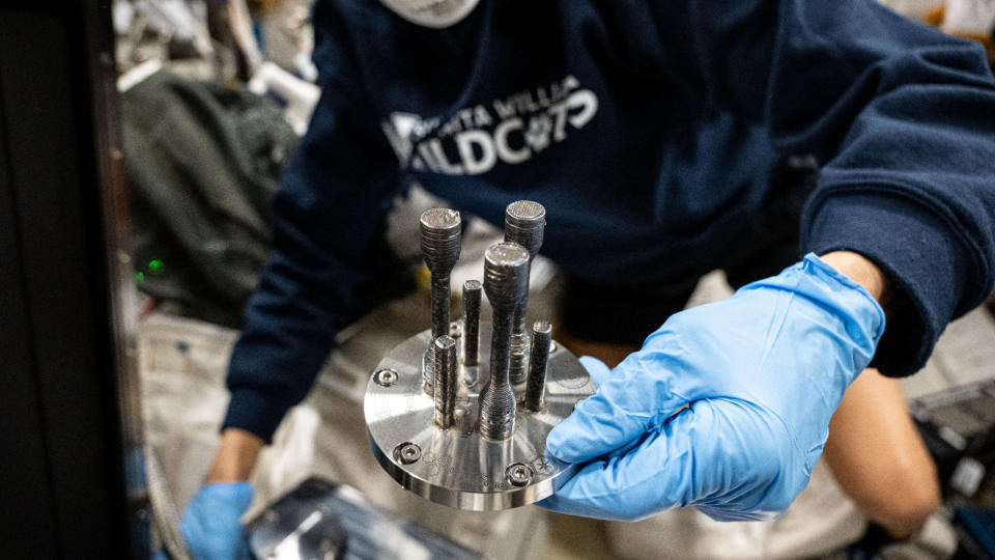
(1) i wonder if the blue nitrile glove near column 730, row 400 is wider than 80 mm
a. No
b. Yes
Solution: b
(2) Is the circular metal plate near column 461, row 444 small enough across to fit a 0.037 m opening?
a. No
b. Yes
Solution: a
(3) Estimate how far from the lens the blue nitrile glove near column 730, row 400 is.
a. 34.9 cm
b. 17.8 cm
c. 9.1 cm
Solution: a
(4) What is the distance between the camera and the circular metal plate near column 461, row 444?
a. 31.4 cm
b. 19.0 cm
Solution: a
